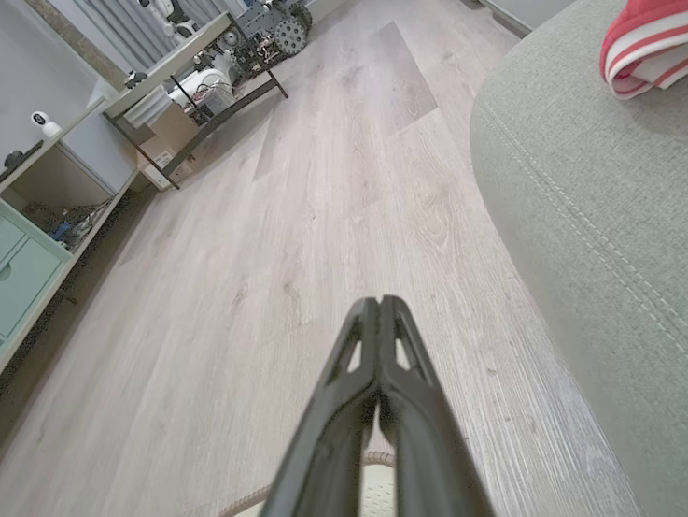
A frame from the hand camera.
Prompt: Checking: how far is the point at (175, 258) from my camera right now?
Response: Approx. 167.3 centimeters

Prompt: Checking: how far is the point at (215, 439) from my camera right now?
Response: Approx. 89.2 centimeters

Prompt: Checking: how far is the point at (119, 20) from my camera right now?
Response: Approx. 318.5 centimeters

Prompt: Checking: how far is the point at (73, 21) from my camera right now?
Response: Approx. 285.0 centimeters

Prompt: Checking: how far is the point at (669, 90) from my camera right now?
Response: Approx. 26.0 centimeters

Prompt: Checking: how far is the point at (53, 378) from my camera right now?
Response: Approx. 158.9 centimeters

